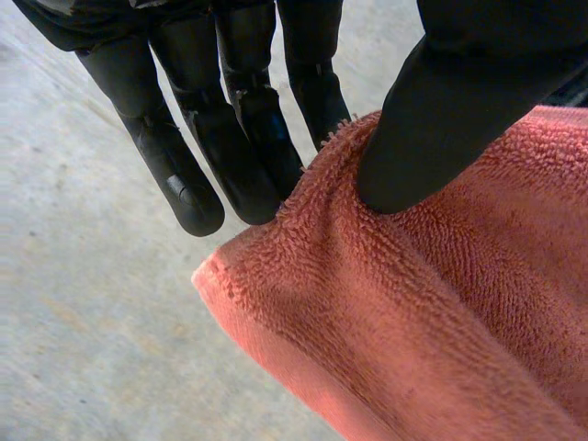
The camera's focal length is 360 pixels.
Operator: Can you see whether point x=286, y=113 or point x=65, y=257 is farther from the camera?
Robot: point x=286, y=113
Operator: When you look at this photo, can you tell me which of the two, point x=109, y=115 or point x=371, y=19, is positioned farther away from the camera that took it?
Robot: point x=371, y=19
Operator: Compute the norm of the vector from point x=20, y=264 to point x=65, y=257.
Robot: 0.077 metres
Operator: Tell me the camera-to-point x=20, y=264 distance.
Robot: 0.670 metres
